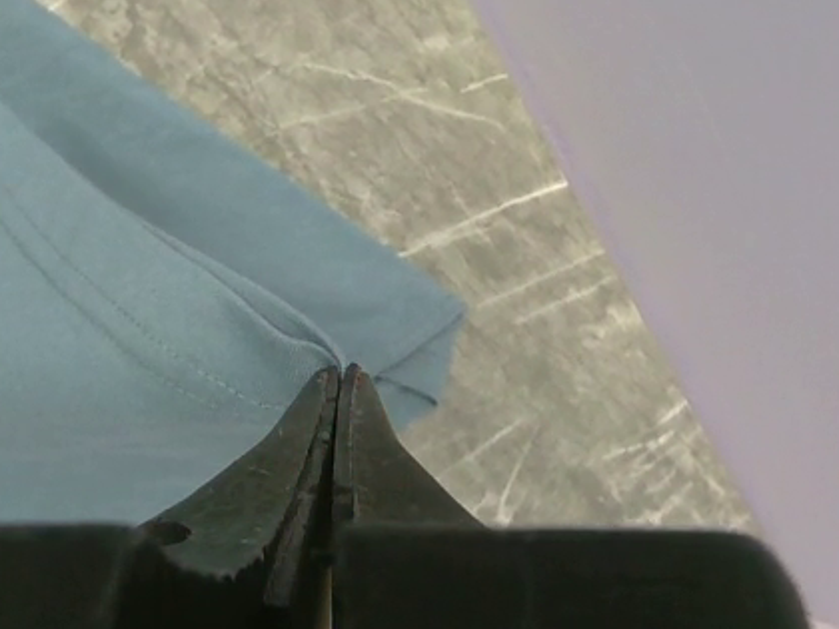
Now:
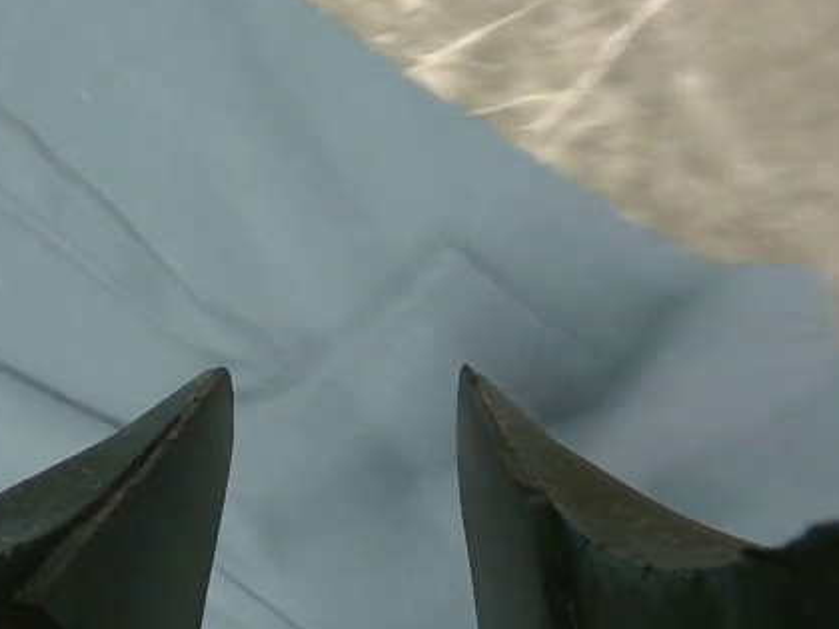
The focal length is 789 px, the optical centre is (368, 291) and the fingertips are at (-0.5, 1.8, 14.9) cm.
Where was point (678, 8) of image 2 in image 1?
out of view
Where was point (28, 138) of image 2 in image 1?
out of view
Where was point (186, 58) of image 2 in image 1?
out of view
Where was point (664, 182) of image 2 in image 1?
[153, 41]
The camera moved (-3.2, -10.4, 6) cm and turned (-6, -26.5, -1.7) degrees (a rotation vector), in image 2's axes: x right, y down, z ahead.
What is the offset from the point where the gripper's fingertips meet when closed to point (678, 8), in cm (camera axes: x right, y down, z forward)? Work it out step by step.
Same point in image 1: out of view, so can't triangulate
Depth by eye ≈ 25.4 cm
Right of the camera = (x − centre x) × depth / focal length = (678 − 368) × 25.4 / 789 = 10.0 cm
Down from the camera = (y − centre y) × depth / focal length = (8 − 291) × 25.4 / 789 = -9.1 cm
From the fingertips = (right, down, depth) − fingertips = (10.0, -9.1, 25.4) − (-0.5, 1.8, 14.9) = (10.5, -10.9, 10.5) cm
Would closing now pinch that exact spot? no
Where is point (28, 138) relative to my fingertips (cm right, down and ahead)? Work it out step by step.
Same point in image 1: out of view, so can't triangulate
Depth by eye ≈ 26.0 cm
Right of the camera = (x − centre x) × depth / focal length = (28 − 368) × 26.0 / 789 = -11.2 cm
Down from the camera = (y − centre y) × depth / focal length = (138 − 291) × 26.0 / 789 = -5.0 cm
From the fingertips = (right, down, depth) − fingertips = (-11.2, -5.0, 26.0) − (-0.5, 1.8, 14.9) = (-10.7, -6.8, 11.1) cm
Would closing now pinch that exact spot? no
